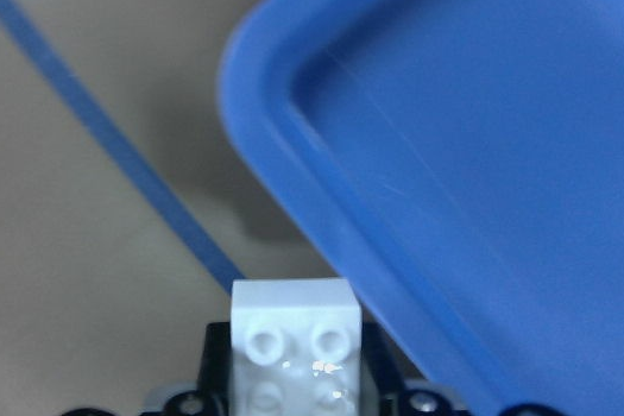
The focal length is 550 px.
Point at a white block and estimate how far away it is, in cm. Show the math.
Pixel: (295, 328)
Edge pixels: (233, 353), (359, 353)
Span in pixels = 359 - 233 = 126 px
Physical span ≈ 3.1 cm
Depth = focal length * physical span / span in pixels = 550 * 3.1 / 126 = 13.5 cm
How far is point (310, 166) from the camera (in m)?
0.195
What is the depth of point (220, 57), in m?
0.217
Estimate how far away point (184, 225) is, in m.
0.225
